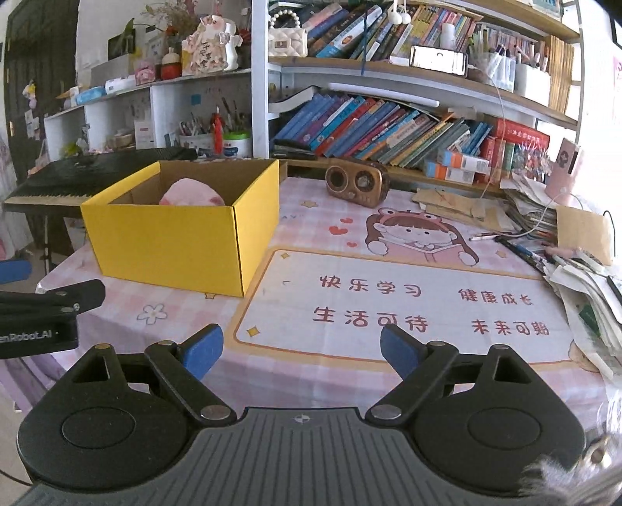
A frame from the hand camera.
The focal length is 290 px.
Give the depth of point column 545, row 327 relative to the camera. Estimated at 29.0 centimeters.
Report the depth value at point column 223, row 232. Roughly 30.0 centimeters.
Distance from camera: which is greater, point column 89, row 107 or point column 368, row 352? The more distant is point column 89, row 107.
